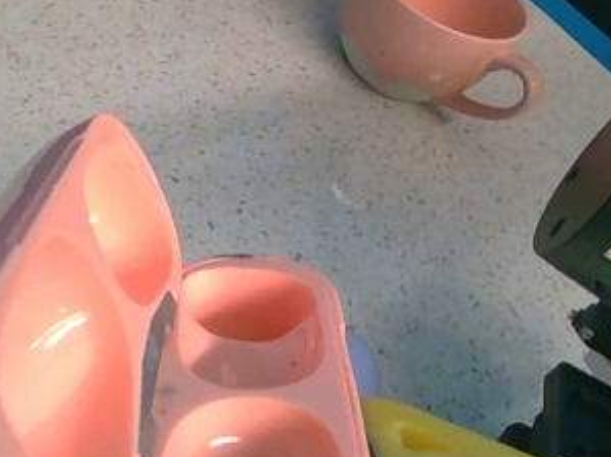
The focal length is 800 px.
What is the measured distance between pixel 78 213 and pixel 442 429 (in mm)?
42

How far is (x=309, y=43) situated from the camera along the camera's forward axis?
20.98 inches

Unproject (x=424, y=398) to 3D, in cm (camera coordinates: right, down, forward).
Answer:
(5.4, 7.9, 38.6)

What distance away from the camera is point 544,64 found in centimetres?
64.0

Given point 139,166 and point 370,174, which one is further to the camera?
point 370,174

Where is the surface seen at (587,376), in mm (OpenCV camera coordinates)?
(98, 51, 292)

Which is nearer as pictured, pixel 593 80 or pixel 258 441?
pixel 258 441

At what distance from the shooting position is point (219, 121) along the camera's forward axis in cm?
45.0

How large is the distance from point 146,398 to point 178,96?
1.271 ft

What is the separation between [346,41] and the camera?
0.514m

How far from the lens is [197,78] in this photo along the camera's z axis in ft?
1.527

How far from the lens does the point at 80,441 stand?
66mm

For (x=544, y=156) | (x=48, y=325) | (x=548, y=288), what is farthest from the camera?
(x=544, y=156)

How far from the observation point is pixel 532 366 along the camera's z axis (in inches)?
16.80

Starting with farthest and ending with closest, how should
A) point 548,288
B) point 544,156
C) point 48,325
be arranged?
point 544,156 → point 548,288 → point 48,325

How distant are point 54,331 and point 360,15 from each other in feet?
1.466

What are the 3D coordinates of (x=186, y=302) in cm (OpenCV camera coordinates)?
(-1.4, 0.9, 9.6)

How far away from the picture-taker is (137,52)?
1.511 ft

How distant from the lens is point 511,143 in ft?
1.806

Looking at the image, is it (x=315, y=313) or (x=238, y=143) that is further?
(x=238, y=143)

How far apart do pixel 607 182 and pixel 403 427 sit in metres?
0.142

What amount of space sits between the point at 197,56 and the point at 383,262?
170 mm

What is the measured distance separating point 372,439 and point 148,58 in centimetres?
41.1
